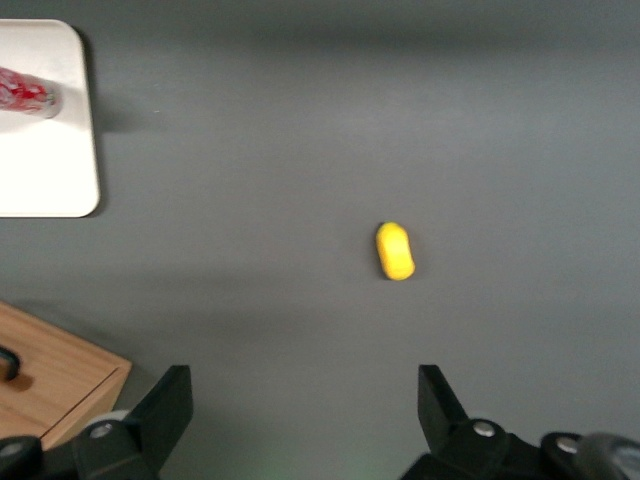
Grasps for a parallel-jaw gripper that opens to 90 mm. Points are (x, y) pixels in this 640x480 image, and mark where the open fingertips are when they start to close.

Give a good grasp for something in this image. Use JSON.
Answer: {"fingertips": [[372, 255], [413, 244]]}

